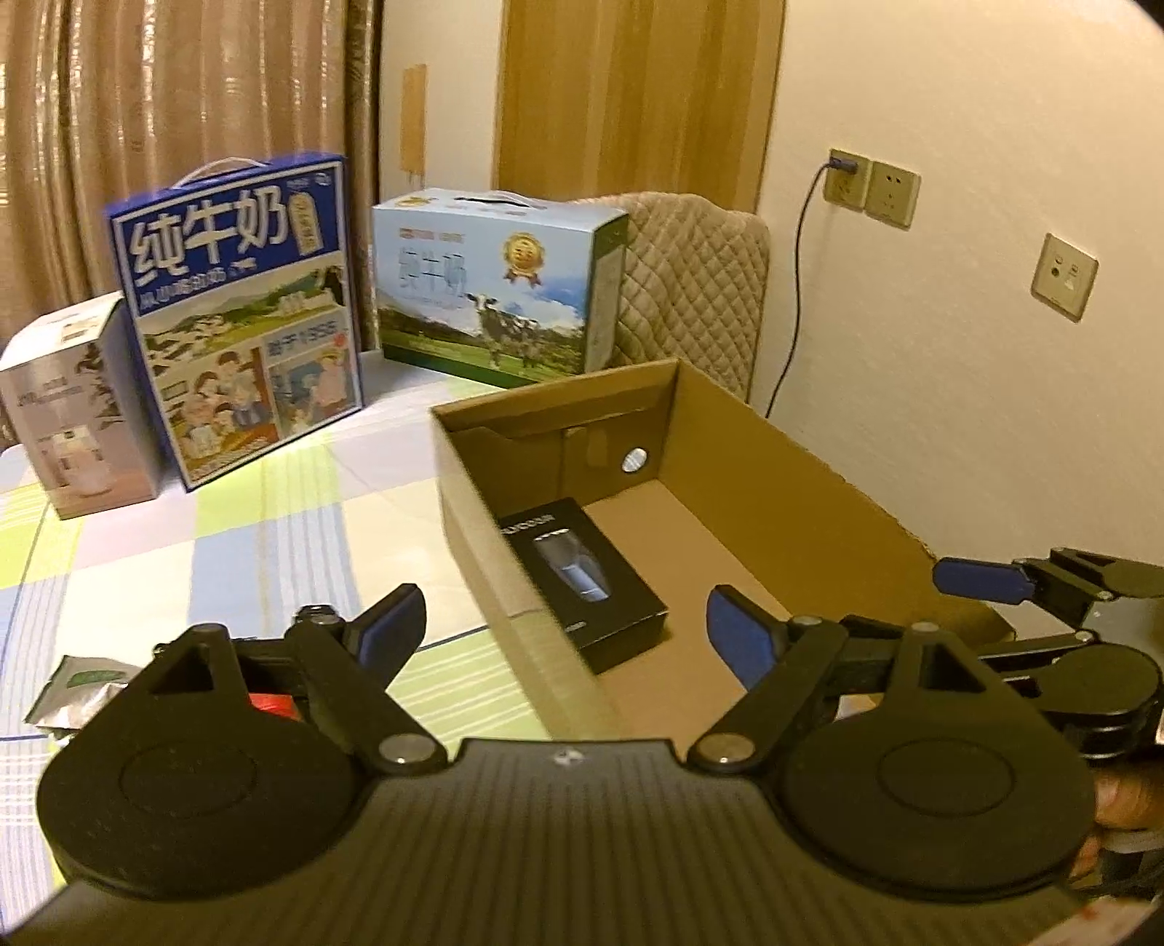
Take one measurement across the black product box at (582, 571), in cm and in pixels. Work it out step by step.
True size ≈ 12.9 cm
Opposite edges: (539, 505), (638, 654)
Size in pixels = sqrt((638 - 539)^2 + (654 - 505)^2) = 179 px
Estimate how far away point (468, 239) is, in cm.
53.3
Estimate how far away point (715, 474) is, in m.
0.435
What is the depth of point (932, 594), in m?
0.264
